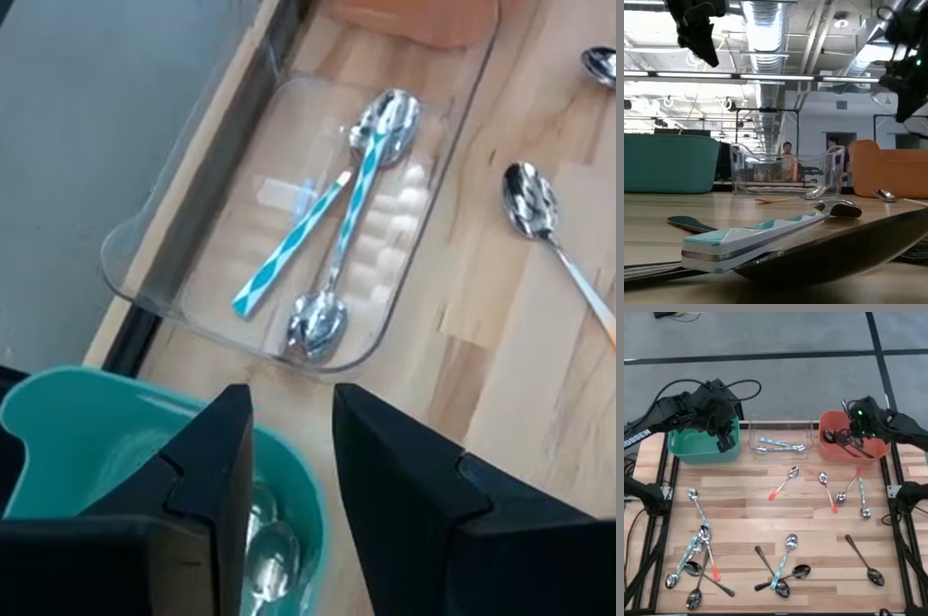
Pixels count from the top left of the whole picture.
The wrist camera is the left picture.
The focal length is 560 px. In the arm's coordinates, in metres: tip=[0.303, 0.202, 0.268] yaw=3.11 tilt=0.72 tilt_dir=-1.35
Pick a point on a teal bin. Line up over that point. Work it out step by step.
Teal bin: at (74, 429)
Spot straight below the gripper: (348, 480)
Offset right in the picture ≈ -0.164 m
Offset up in the picture ≈ 0.029 m
Picture right, in the arm's axes = (cos(yaw), sin(yaw)) = (cos(3.11), sin(3.11)) = (-1.000, 0.032)
Picture up, in the arm's axes = (-sin(yaw), cos(yaw)) = (-0.032, -1.000)
Move = offset right × picture right + offset up × picture up = -0.164 × (-1.000, 0.032) + 0.029 × (-0.032, -1.000) = (0.163, -0.034) m
Target = tip + move = (0.303, 0.202) + (0.163, -0.034) = (0.466, 0.168) m
Length of the move = √(0.163² + (-0.034)²) = 0.167 m
Already lined up (within 0.02 m)? 0.167 ≥ 0.02, so no
